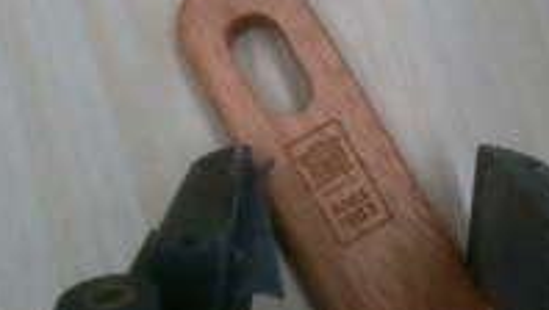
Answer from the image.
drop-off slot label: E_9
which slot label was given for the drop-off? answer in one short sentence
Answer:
the drop-off slot label is E_9.
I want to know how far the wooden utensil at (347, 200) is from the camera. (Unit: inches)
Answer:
About 4.1 inches
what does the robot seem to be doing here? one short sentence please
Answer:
it seems to be lining up its gripper to grab a wooden handle.
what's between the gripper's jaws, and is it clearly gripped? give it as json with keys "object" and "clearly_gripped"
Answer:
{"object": "wooden handle", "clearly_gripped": false}
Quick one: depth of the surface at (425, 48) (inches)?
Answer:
About 4.6 inches
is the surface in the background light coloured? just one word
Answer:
yes
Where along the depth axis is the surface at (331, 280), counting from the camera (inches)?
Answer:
About 4.1 inches
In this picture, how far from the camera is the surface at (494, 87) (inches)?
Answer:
About 4.5 inches
